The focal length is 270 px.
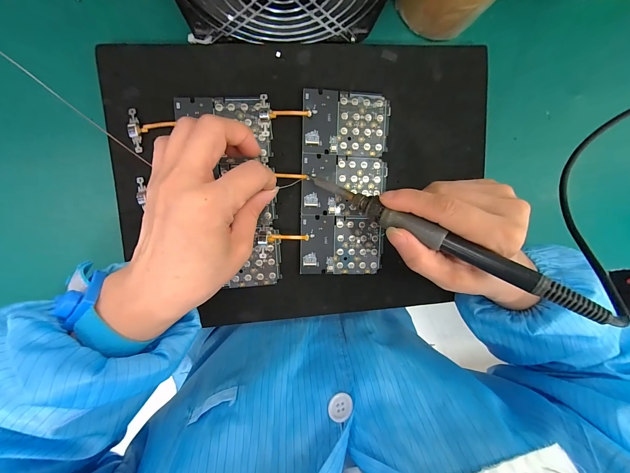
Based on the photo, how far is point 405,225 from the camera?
0.192 meters

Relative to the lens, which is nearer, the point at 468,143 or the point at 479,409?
the point at 479,409

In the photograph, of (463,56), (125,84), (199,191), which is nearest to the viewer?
(199,191)

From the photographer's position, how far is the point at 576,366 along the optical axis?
0.244 m

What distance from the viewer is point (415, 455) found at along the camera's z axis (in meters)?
0.176

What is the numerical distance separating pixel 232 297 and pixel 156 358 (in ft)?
0.295

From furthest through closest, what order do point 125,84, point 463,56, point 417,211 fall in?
point 463,56 → point 125,84 → point 417,211

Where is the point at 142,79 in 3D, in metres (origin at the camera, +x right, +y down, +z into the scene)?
(-0.143, -0.131, 0.227)

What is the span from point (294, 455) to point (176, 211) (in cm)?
17.9

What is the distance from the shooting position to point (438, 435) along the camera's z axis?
188mm

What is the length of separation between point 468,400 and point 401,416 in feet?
0.178

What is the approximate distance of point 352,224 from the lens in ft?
0.851

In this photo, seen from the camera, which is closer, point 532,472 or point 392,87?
point 532,472

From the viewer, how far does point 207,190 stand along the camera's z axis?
0.153 metres

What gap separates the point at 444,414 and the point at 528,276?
0.118m

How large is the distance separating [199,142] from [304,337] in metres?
0.207

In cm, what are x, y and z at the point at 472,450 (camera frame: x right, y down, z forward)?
(10.2, 13.9, 17.7)

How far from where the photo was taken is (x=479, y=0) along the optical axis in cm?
21.2

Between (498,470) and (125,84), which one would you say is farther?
(125,84)

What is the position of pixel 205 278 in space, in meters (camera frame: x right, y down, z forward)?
(-0.068, 0.026, 0.169)

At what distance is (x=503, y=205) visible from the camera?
0.174m

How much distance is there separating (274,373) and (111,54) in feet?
0.960

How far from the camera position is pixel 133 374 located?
15.6cm
